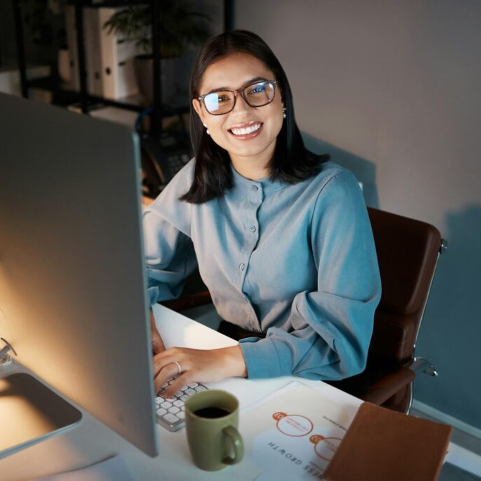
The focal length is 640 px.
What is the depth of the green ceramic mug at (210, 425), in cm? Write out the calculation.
Edges: (214, 389), (214, 471)
Real size: about 11.6 cm
Size in pixels = 471 - 389 = 82 px
Depth = focal length * real size / size in pixels = 640 * 11.6 / 82 = 90.5 cm
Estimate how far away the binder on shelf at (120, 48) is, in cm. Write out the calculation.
Edges: (116, 9), (121, 100)
Real size: about 37.1 cm
Size in pixels = sqrt((121 - 116)^2 + (100 - 9)^2) = 91 px
Depth = focal length * real size / size in pixels = 640 * 37.1 / 91 = 260.9 cm
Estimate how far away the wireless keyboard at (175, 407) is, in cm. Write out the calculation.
Edges: (197, 383), (168, 431)
Real size: about 9.3 cm
Size in pixels = sqrt((197 - 168)^2 + (431 - 383)^2) = 56 px
Depth = focal length * real size / size in pixels = 640 * 9.3 / 56 = 106.3 cm
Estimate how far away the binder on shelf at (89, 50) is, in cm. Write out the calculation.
Edges: (85, 7), (89, 93)
Real size: about 35.7 cm
Size in pixels = sqrt((89 - 85)^2 + (93 - 7)^2) = 86 px
Depth = focal length * real size / size in pixels = 640 * 35.7 / 86 = 265.7 cm
